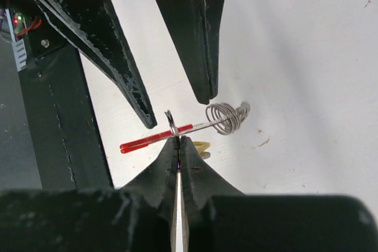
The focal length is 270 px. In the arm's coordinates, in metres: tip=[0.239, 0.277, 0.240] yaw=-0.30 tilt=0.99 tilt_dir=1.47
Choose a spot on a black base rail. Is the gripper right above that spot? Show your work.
Black base rail: pixel (57, 120)
Spot straight below the gripper: (230, 136)
Offset right in the picture ≈ -0.288 m
Offset up in the picture ≈ 0.028 m
Picture right, in the arm's axes = (cos(yaw), sin(yaw)) = (cos(-0.30), sin(-0.30)) = (0.955, -0.296)
Picture up, in the arm's axes = (-sin(yaw), cos(yaw)) = (0.296, 0.955)
Move = offset right × picture right + offset up × picture up = -0.288 × (0.955, -0.296) + 0.028 × (0.296, 0.955) = (-0.267, 0.112) m
New position = tip + move = (0.239, 0.277) + (-0.267, 0.112) = (-0.028, 0.389) m
Length of the move = √((-0.267)² + 0.112²) = 0.290 m
Lined up (within 0.02 m)? 0.290 ≥ 0.02, so no
